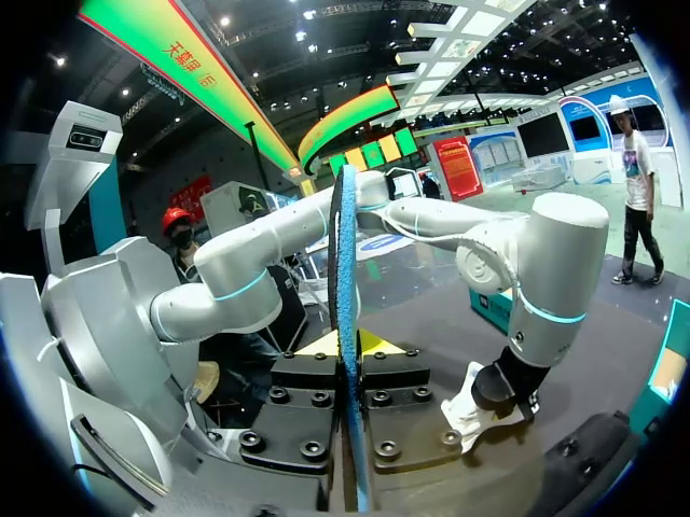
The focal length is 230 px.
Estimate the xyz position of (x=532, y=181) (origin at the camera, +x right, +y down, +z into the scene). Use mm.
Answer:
(5701, -2079, 5239)

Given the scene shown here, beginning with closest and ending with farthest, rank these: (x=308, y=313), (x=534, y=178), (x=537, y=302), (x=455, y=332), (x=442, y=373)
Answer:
(x=537, y=302)
(x=442, y=373)
(x=455, y=332)
(x=308, y=313)
(x=534, y=178)

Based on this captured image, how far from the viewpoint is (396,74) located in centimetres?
584.6

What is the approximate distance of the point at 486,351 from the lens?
545 mm

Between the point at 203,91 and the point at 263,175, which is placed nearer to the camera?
the point at 203,91

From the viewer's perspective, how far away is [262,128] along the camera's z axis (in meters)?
6.017

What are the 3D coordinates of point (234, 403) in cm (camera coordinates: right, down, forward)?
(-106.5, 144.0, 155.0)

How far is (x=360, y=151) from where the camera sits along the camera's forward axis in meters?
7.740

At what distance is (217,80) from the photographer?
12.088 feet

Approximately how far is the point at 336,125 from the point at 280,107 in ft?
6.624

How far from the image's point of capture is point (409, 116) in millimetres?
7888

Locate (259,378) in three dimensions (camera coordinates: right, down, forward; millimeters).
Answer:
(-664, 961, 1385)

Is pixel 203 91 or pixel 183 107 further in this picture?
pixel 183 107

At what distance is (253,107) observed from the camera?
16.952 feet

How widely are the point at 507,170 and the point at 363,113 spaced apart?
18.763ft

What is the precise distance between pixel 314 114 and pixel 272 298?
830.5 cm

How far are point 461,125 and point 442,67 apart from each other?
309.1 centimetres

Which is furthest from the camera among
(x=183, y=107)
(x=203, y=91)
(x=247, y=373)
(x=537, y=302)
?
(x=183, y=107)

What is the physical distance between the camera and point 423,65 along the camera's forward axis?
209.61 inches

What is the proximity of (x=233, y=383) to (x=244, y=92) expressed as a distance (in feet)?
20.628

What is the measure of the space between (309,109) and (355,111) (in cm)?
161.0

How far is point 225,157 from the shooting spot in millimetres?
6331
